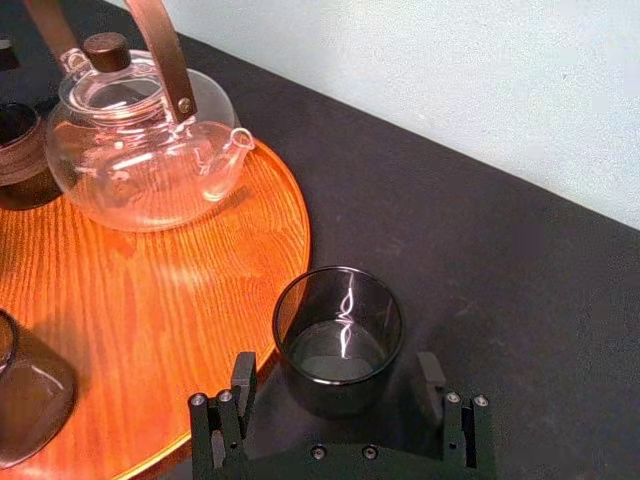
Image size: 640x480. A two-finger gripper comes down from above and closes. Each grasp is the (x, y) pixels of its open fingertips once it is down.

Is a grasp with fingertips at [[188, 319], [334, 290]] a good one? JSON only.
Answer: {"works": false, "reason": "finger_hits_object"}

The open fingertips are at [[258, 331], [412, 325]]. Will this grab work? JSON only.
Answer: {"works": true}

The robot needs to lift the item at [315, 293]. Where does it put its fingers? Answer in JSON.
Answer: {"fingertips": [[257, 337], [417, 345]]}

